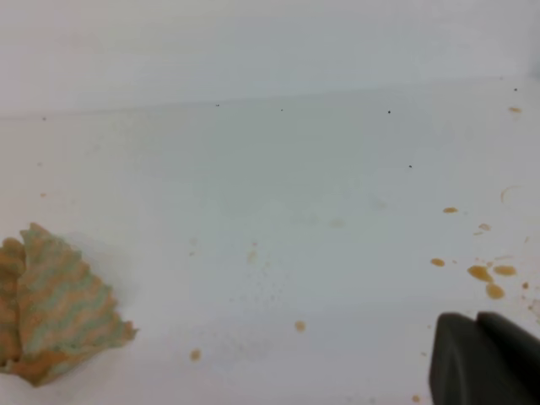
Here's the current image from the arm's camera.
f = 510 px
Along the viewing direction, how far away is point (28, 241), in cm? 36.4 centimetres
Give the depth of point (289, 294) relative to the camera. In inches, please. 13.3 inches
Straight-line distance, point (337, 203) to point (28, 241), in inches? 9.0 inches
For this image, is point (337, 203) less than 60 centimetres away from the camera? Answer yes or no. yes
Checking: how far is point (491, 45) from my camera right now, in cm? 53.2 centimetres
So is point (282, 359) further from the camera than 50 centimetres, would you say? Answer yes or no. no
